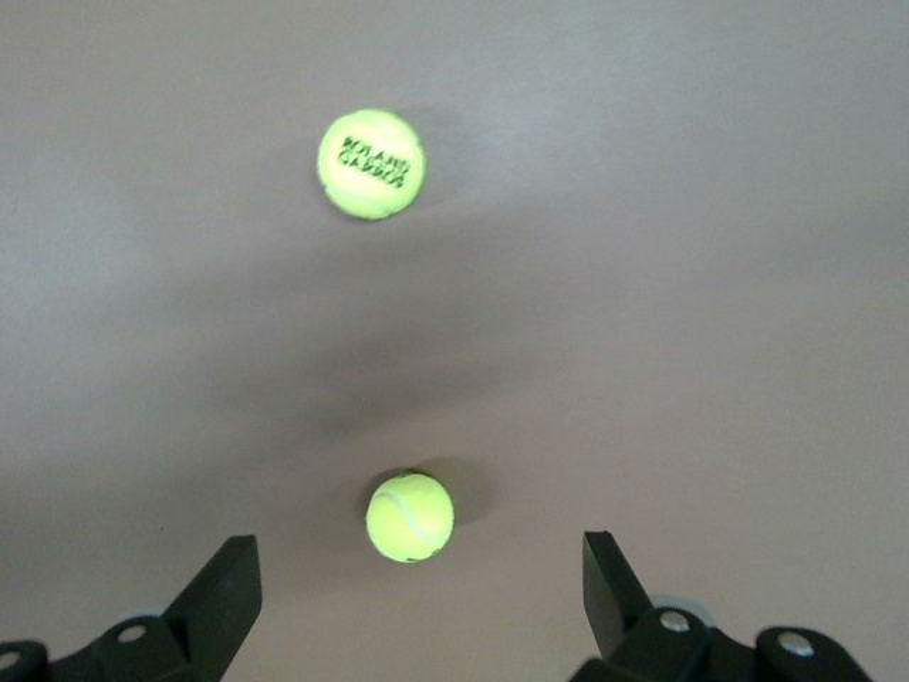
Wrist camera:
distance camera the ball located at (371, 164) 34.0 centimeters
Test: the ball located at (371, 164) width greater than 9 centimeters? no
